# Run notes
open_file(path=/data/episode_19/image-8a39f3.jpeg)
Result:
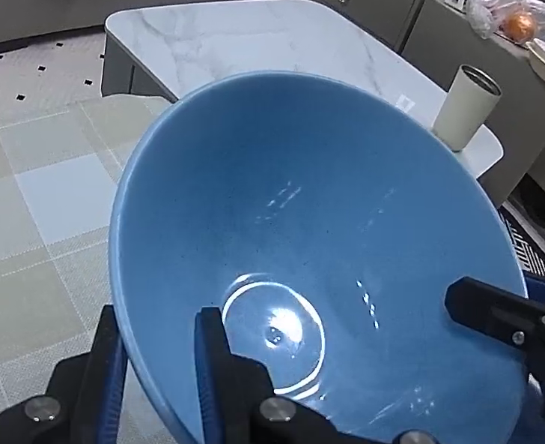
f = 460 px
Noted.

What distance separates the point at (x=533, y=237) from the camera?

70.9 in.

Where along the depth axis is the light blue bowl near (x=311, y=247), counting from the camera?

10.4 in.

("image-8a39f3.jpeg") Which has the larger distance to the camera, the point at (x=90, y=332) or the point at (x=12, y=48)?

The point at (x=12, y=48).

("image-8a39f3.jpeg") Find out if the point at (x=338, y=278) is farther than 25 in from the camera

No.

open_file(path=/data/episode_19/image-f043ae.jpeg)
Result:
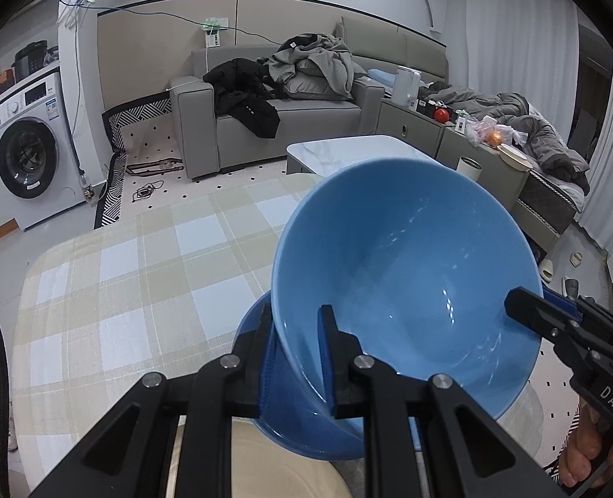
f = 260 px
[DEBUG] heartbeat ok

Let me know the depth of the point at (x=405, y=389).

2.8 in.

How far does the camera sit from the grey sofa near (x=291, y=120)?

65.8 in.

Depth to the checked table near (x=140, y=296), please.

14.6 in.

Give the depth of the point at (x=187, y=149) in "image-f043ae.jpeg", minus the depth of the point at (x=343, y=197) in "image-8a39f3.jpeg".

46.9 in.

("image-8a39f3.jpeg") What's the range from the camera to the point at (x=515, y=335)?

7.7 in.

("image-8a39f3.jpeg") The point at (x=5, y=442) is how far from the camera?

2.4 in.

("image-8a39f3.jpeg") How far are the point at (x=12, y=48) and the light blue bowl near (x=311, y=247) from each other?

61.6 in.

